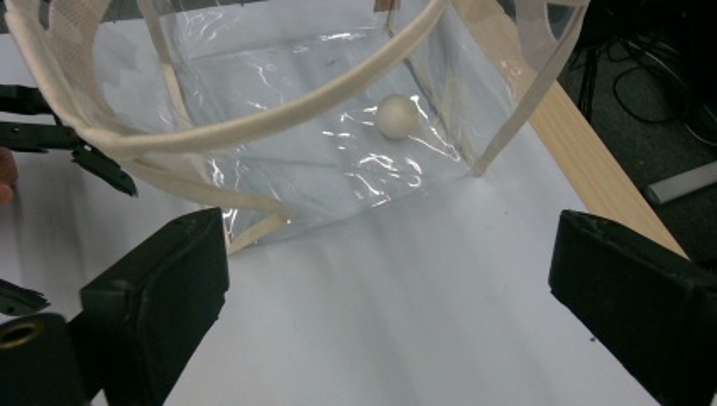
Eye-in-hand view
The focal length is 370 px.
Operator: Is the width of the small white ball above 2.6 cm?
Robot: Yes
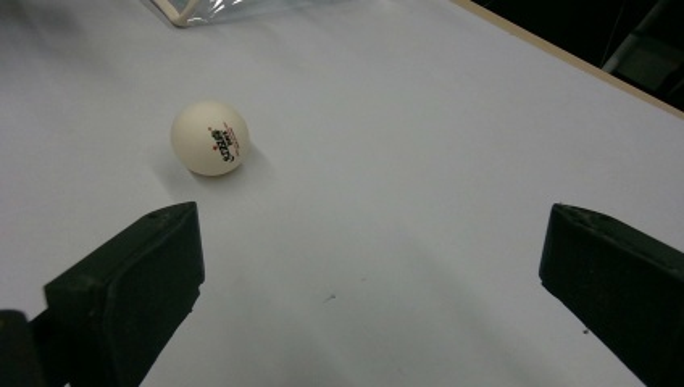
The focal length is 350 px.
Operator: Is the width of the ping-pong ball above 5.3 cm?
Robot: No
